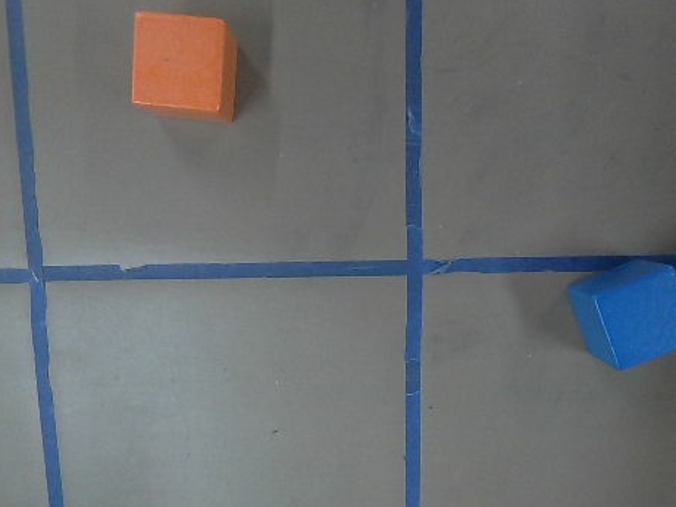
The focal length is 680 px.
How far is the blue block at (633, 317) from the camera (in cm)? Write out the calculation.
True span ≈ 6.1 cm
Endpoints: (615, 269), (650, 359)
Span in pixels = √((650 − 615)² + (359 − 269)²) = 97 px
Depth = focal length × true span ÷ span in pixels = 680 × 6.1 ÷ 97 = 42.8 cm
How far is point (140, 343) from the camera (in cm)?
44.9
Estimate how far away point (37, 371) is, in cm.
45.2
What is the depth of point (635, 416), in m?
0.457
